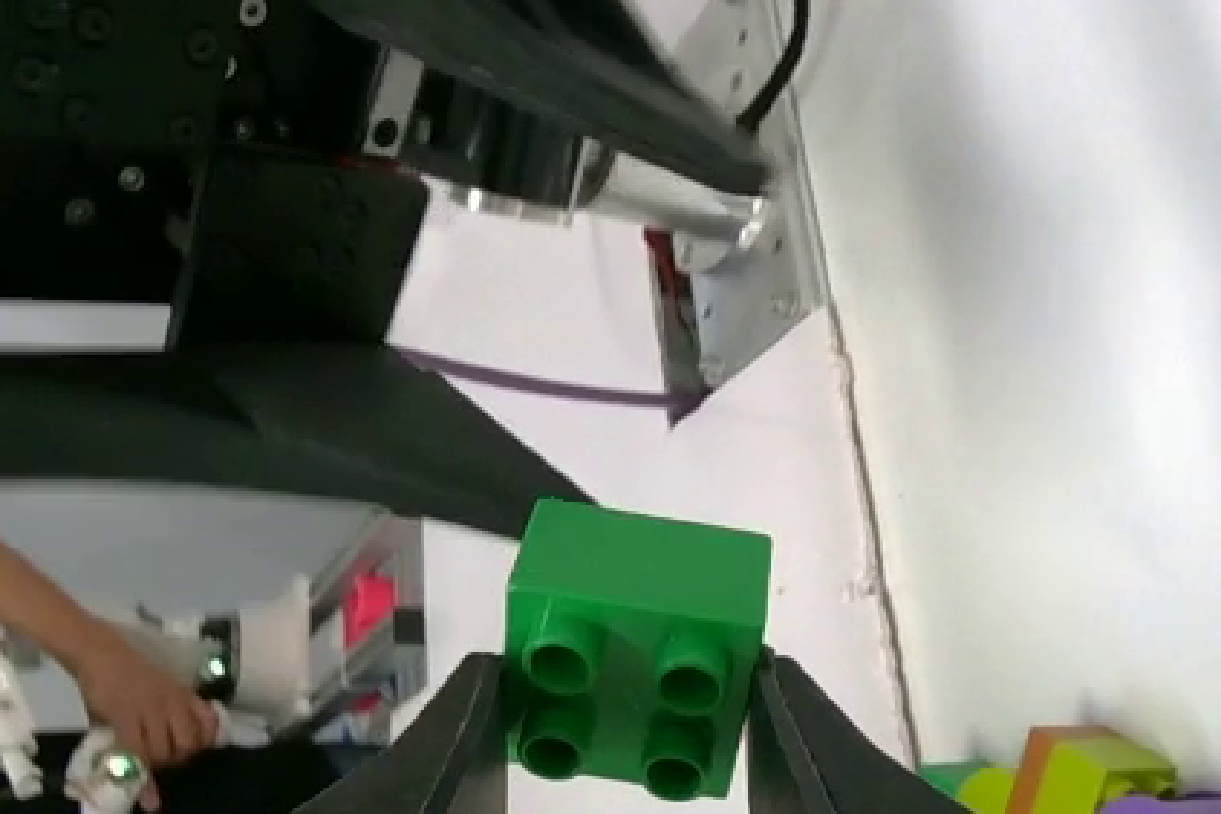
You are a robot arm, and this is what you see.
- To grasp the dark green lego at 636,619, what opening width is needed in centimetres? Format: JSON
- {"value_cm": 3.0}
